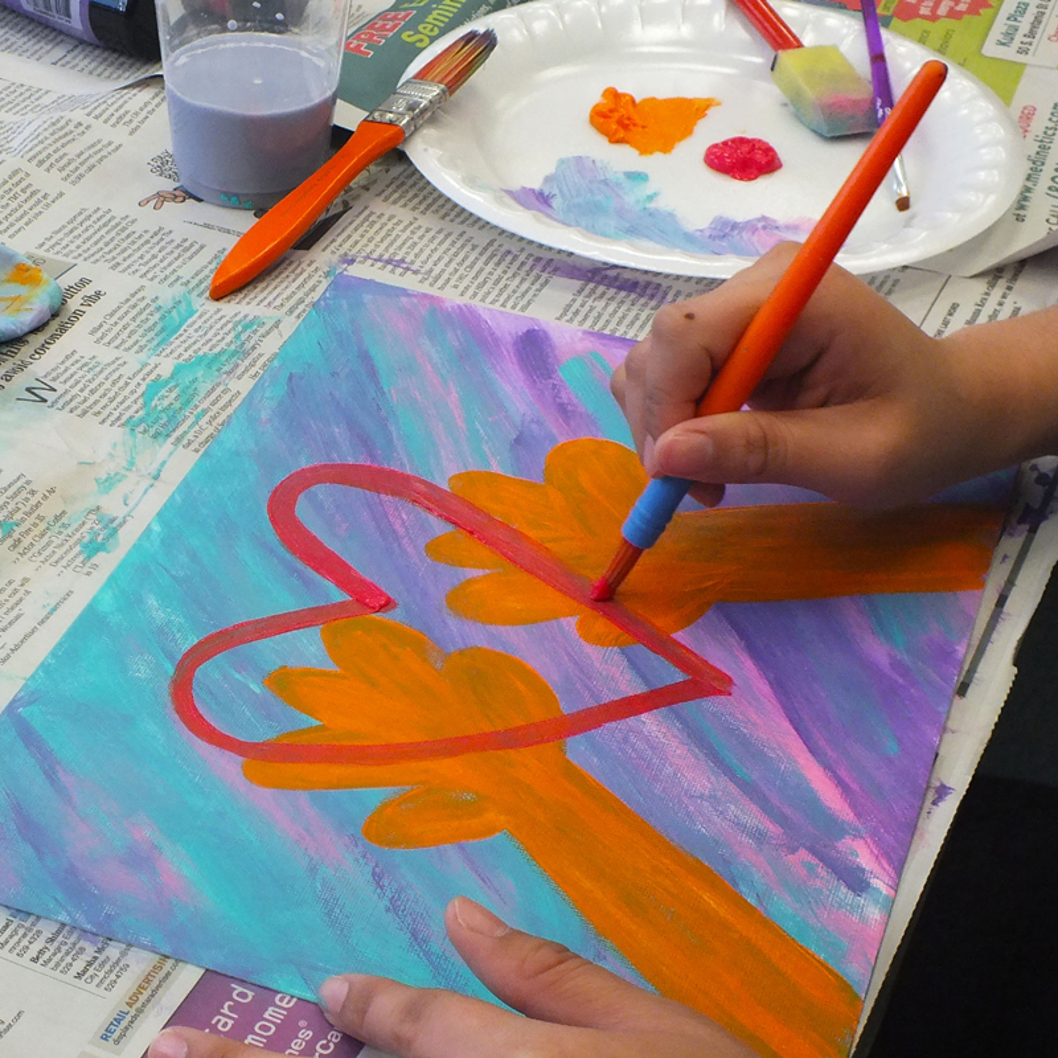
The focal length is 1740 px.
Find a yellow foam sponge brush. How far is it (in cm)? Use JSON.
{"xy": [824, 90], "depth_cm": 70.1}
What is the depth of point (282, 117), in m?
0.668
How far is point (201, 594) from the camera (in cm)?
54.0
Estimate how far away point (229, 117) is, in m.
0.665
